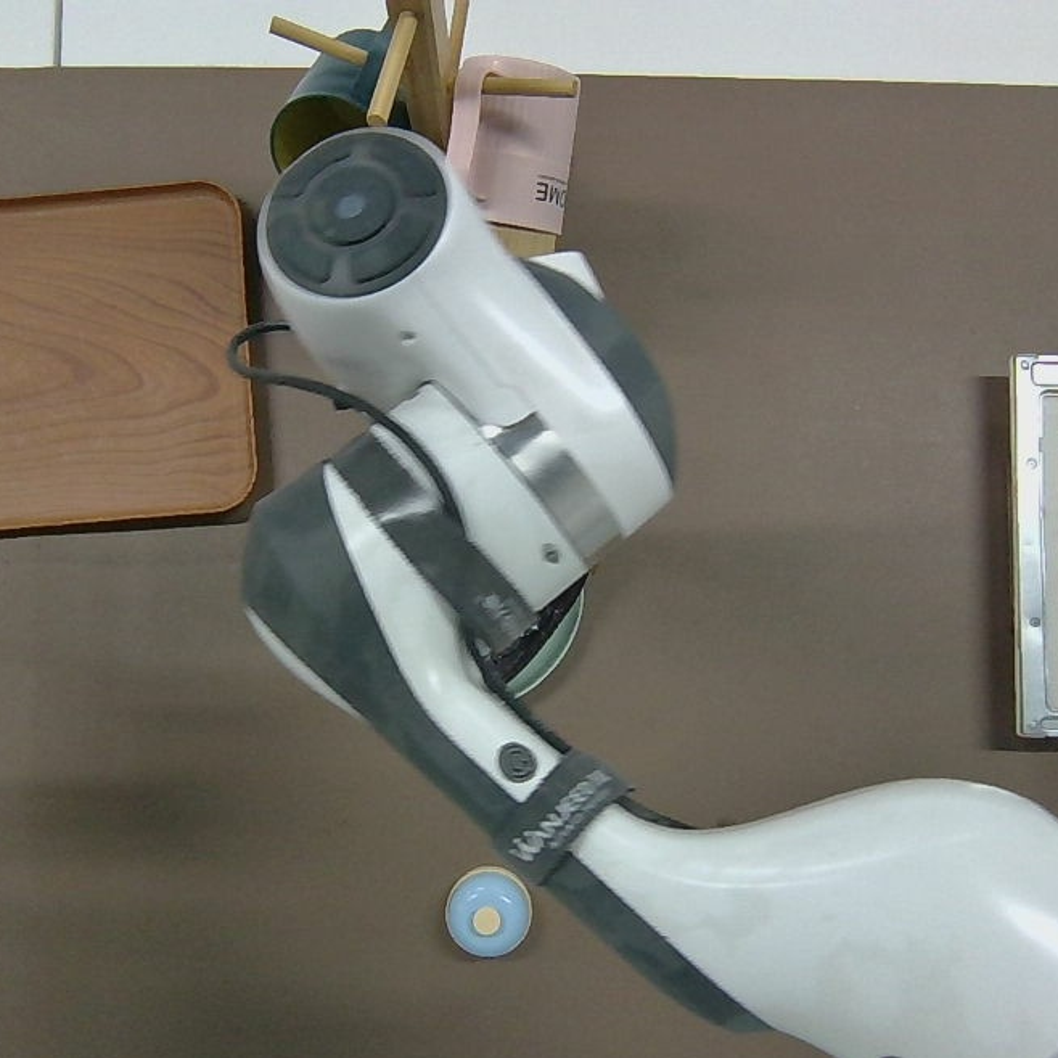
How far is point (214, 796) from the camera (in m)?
0.841
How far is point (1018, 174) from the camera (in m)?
0.881
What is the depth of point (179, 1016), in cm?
82.0
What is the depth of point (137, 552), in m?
0.851
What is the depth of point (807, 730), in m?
0.845
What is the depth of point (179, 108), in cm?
88.1
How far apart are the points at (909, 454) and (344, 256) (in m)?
0.612
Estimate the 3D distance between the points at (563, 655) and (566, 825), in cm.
46.7
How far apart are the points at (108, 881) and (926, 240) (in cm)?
81.5
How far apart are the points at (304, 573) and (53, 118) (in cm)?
68.4
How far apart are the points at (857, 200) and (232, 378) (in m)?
0.520
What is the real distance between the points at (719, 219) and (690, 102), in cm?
9.8
